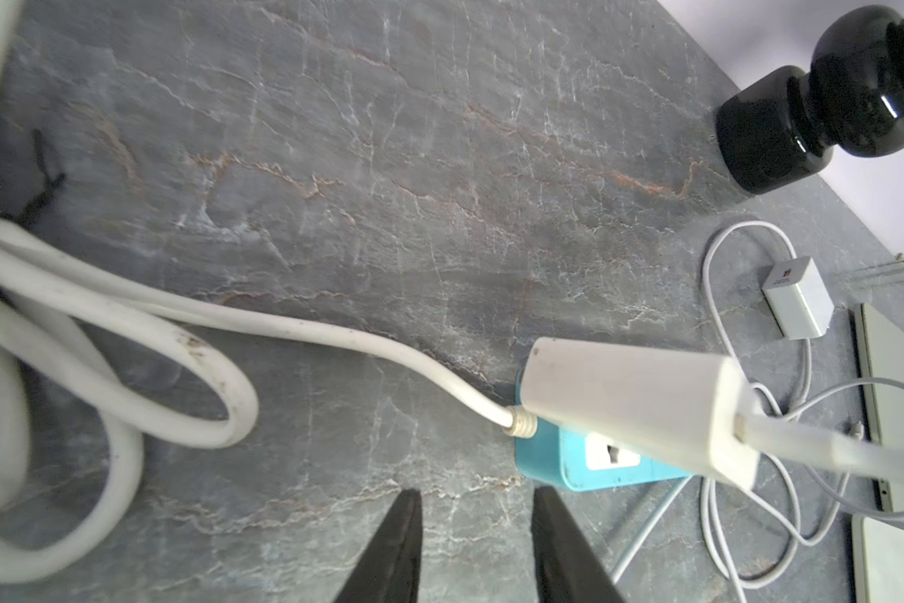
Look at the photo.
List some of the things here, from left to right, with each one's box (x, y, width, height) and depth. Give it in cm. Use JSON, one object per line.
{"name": "blue power strip", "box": [515, 419, 174, 73], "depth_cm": 14.9}
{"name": "white power adapter", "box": [519, 337, 244, 152], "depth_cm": 10.1}
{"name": "white power adapter", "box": [762, 256, 72, 84], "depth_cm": 29.9}

